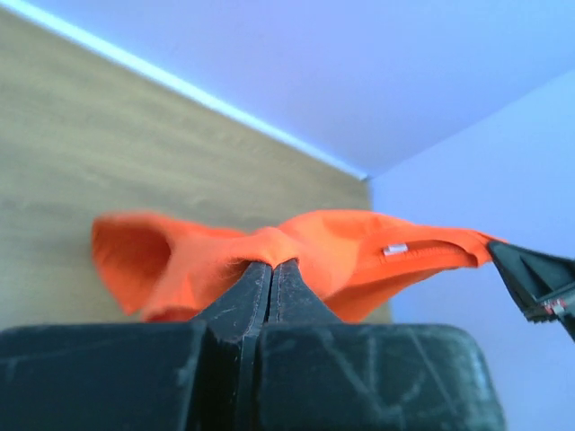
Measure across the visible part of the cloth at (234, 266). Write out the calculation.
Real span ≈ 48.8 cm
Opposite edges: (95, 266), (480, 266)
Span in pixels = 480 − 95 = 385 px
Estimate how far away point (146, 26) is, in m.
0.587
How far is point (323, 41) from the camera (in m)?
0.638
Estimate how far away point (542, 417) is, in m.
0.668
